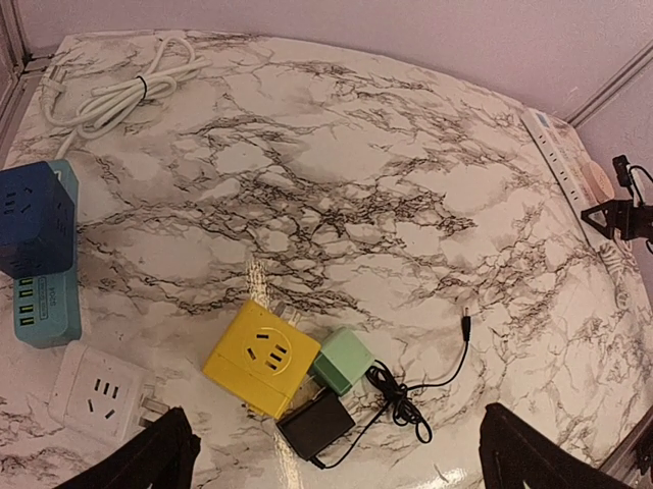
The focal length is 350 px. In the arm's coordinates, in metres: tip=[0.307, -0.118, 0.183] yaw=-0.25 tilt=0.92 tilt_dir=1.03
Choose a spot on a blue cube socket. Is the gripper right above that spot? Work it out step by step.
Blue cube socket: at (37, 208)
Going straight down, the gripper lands at: (270, 415)
Offset right in the image ≈ -0.165 m
Offset up in the image ≈ 0.103 m
Image right, in the arm's axes = (cos(yaw), sin(yaw)) = (cos(-0.25), sin(-0.25)) = (0.969, -0.247)
Image up, in the arm's axes = (-sin(yaw), cos(yaw)) = (0.247, 0.969)
Move = offset right · image right + offset up · image up = -0.165 · (0.969, -0.247) + 0.103 · (0.247, 0.969) = (-0.134, 0.141) m
Goal = tip + move = (0.307, -0.118) + (-0.134, 0.141) = (0.173, 0.023) m
Length of the move = √((-0.134)² + 0.141²) = 0.195 m
Lined up (within 0.02 m)? 0.195 ≥ 0.02, so no
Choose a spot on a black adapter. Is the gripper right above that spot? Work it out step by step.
Black adapter: at (322, 420)
Going straight down, the gripper lands at: (270, 415)
Offset right in the image ≈ 0.045 m
Offset up in the image ≈ -0.005 m
Image right, in the arm's axes = (cos(yaw), sin(yaw)) = (cos(-0.25), sin(-0.25)) = (0.969, -0.247)
Image up, in the arm's axes = (-sin(yaw), cos(yaw)) = (0.247, 0.969)
Move = offset right · image right + offset up · image up = 0.045 · (0.969, -0.247) + (-0.005) · (0.247, 0.969) = (0.042, -0.016) m
Goal = tip + move = (0.307, -0.118) + (0.042, -0.016) = (0.349, -0.134) m
Length of the move = √(0.042² + (-0.016)²) = 0.045 m
Lined up (within 0.02 m)? 0.045 ≥ 0.02, so no
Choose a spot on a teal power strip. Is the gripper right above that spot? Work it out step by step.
Teal power strip: at (46, 300)
Going straight down, the gripper lands at: (270, 415)
Offset right in the image ≈ -0.172 m
Offset up in the image ≈ 0.060 m
Image right, in the arm's axes = (cos(yaw), sin(yaw)) = (cos(-0.25), sin(-0.25)) = (0.969, -0.247)
Image up, in the arm's axes = (-sin(yaw), cos(yaw)) = (0.247, 0.969)
Move = offset right · image right + offset up · image up = -0.172 · (0.969, -0.247) + 0.060 · (0.247, 0.969) = (-0.152, 0.101) m
Goal = tip + move = (0.307, -0.118) + (-0.152, 0.101) = (0.155, -0.017) m
Length of the move = √((-0.152)² + 0.101²) = 0.182 m
Lined up (within 0.02 m)? 0.182 ≥ 0.02, so no
